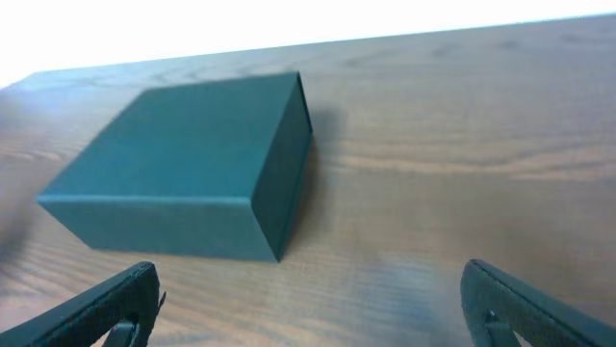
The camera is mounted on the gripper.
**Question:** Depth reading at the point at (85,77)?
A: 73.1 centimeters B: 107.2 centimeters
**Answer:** A

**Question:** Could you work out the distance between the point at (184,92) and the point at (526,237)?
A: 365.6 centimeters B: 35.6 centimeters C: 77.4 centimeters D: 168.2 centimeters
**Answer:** B

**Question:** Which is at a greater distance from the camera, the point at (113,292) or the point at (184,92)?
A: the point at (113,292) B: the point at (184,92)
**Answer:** B

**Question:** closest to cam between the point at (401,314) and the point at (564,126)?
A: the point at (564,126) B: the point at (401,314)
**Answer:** B

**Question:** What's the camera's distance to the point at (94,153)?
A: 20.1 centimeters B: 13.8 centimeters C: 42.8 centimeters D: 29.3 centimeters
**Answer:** D

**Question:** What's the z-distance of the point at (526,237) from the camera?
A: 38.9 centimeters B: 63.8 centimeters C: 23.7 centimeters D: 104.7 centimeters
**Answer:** C

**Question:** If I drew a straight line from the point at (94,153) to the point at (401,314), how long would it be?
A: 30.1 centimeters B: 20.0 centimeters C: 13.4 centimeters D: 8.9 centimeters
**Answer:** A

